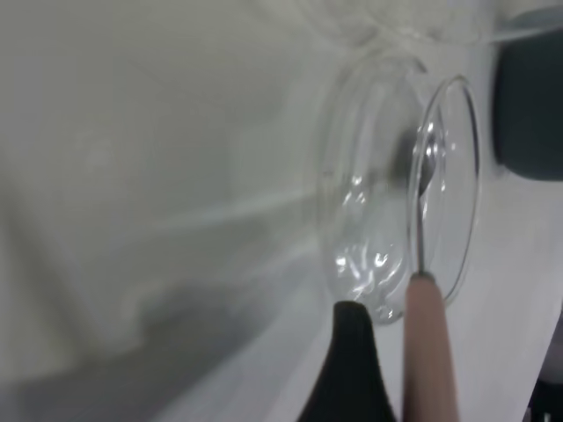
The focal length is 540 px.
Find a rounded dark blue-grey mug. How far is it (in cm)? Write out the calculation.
Location: (530, 110)
Edges: (526, 37), (526, 178)
Size in pixels = 178 − 37 = 141 px
Actual size ≈ 8.2 cm
Distance from the camera = focal length × actual size / size in pixels = 540 × 8.2 / 141 = 31.4 cm
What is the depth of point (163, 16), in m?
0.103
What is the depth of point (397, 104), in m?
0.200
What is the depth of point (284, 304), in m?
0.148
